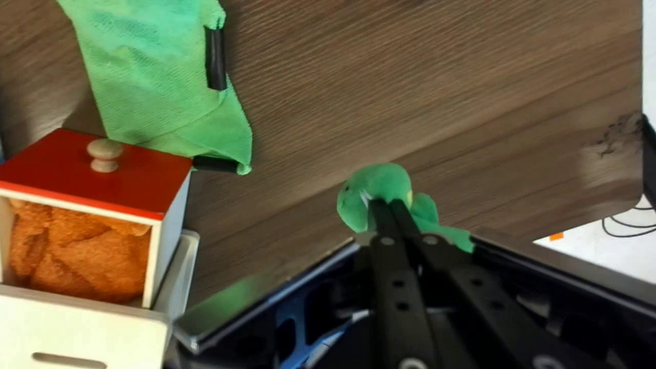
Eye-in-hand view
Input: Is it the drawer @ (98, 174) or the animal @ (381, 179) that's farther from the camera?
Output: The drawer.
Input: distance camera the surface at (451, 271)
Report lengths in centimeters.
Output: 10.0 centimetres.
Input: Tell me the distance from the camera to the surface at (101, 289). Report lengths in centimeters.
Output: 30.3 centimetres.
Input: Which is nearer in depth, the surface at (208, 311) or the surface at (264, 170)?
Output: The surface at (208, 311).
